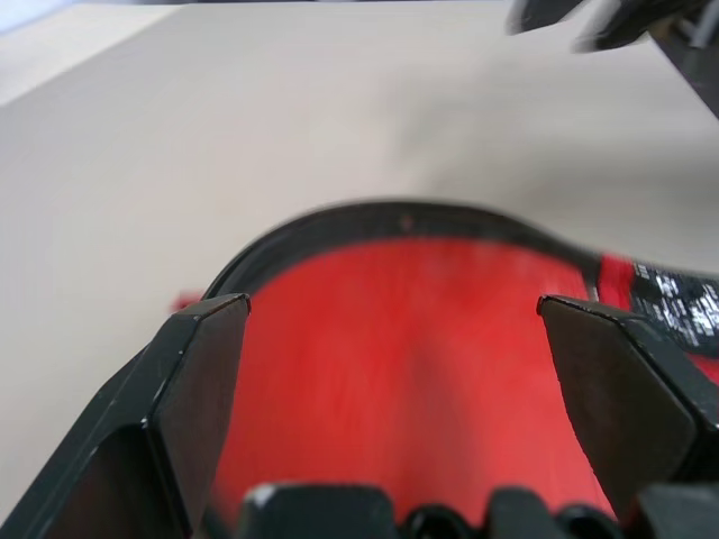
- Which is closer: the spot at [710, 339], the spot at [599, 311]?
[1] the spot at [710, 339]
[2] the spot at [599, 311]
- [2]
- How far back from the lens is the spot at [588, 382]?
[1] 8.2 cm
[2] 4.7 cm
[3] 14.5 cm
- [1]
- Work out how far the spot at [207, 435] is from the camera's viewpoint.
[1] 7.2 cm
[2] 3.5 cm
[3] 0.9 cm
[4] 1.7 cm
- [1]
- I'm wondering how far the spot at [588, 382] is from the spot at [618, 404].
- 1.0 cm
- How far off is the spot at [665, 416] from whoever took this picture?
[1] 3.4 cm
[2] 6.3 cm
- [2]
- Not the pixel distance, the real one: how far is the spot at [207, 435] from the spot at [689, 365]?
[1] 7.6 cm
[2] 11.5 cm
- [1]
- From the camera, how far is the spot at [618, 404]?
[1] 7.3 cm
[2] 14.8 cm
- [1]
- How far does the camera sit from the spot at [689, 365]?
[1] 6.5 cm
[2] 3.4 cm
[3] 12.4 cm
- [1]
